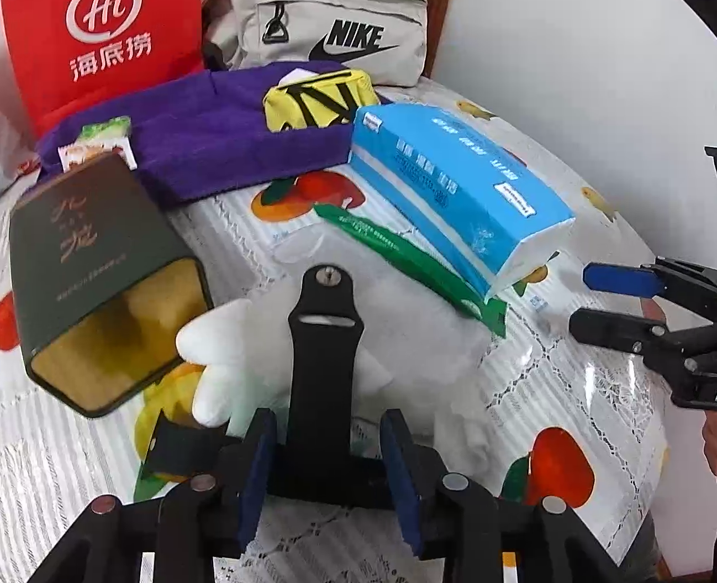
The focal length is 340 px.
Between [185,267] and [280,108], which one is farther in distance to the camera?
[280,108]

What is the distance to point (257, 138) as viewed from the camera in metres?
0.211

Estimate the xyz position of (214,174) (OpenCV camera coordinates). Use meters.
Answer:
(-0.095, -0.082, 0.207)

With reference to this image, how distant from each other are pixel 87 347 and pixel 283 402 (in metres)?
0.077

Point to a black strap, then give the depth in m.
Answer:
(320, 357), 0.117 m

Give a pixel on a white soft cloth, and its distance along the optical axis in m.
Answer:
(422, 330), 0.143 m

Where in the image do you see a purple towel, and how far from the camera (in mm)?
(223,131), 274 mm

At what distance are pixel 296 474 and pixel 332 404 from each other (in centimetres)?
2.8

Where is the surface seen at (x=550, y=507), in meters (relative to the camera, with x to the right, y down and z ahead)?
(0.050, 0.051, 0.062)

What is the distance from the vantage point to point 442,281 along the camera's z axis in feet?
0.605

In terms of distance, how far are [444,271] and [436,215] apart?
0.130 ft

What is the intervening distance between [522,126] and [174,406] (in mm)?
726

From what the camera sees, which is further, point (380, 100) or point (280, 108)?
point (380, 100)

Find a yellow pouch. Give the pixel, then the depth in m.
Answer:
[317,98], 0.272 m

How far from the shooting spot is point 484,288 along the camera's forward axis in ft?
0.646

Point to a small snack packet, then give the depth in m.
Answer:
(99, 142), 0.206 m

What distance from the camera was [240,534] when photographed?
0.057m

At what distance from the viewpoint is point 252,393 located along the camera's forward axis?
0.117 m

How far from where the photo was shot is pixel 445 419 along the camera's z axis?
127mm

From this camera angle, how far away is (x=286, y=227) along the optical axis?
0.212 metres

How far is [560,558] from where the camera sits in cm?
4.6

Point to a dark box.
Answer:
(102, 285)
